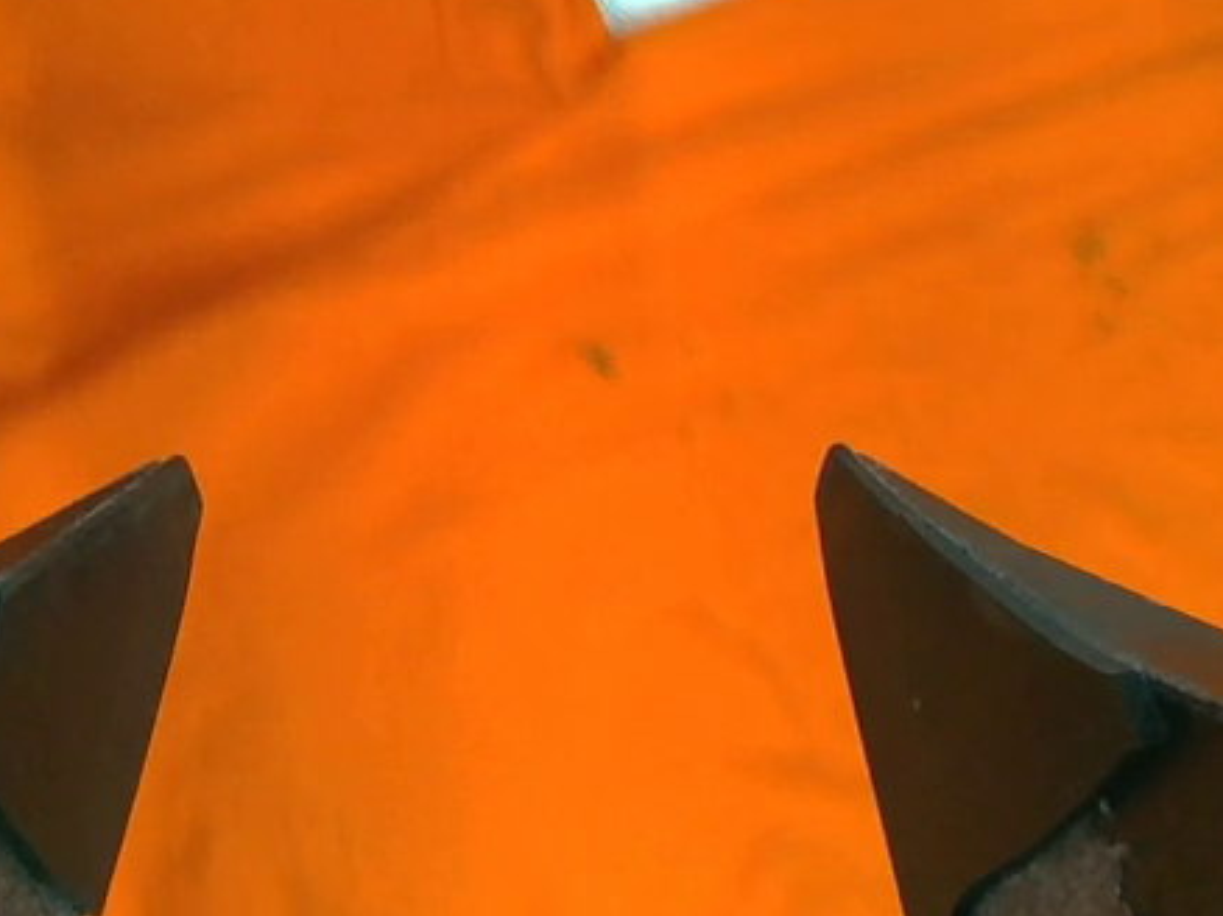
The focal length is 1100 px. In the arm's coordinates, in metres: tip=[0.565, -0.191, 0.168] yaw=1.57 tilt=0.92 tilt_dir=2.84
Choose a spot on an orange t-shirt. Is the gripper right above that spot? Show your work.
Orange t-shirt: at (506, 303)
Spot straight below the gripper: (309, 407)
Gap right in the image: about 0.055 m
Gap up in the image: about 0.027 m
Image right, in the arm's axes = (cos(yaw), sin(yaw)) = (cos(1.57), sin(1.57)) = (0.001, 1.000)
Image up, in the arm's axes = (-sin(yaw), cos(yaw)) = (-1.000, 0.001)
Move = gap right * image right + gap up * image up = 0.055 * (0.001, 1.000) + 0.027 * (-1.000, 0.001) = (-0.027, 0.055) m
Goal = tip + move = (0.565, -0.191) + (-0.027, 0.055) = (0.538, -0.136) m
Distance to move = sqrt((-0.027)^2 + 0.055^2) = 0.061 m
Lined up (within 0.02 m)? 0.061 >= 0.02, so no
